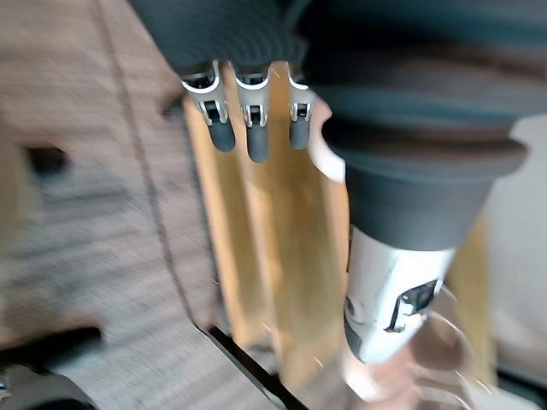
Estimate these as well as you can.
<question>Distance of the spot at pixel (461, 184) from the lens?</question>
<answer>6 cm</answer>
<question>Is the spot at pixel (412, 38) nearer the camera than the spot at pixel (93, 188), or is it the reverse?</question>
<answer>the spot at pixel (412, 38)</answer>
<question>How much farther away does the spot at pixel (184, 336) sit than the spot at pixel (61, 209)?</question>
<answer>18 cm</answer>
<question>What's the z-distance of the spot at pixel (414, 271) from the camera?</question>
<answer>9 cm</answer>
<question>The spot at pixel (229, 14) is how far from the camera?</question>
<answer>5 cm</answer>
<question>What is the true 3D distance from the spot at pixel (184, 336) to the spot at pixel (412, 38)?</question>
<answer>78 cm</answer>
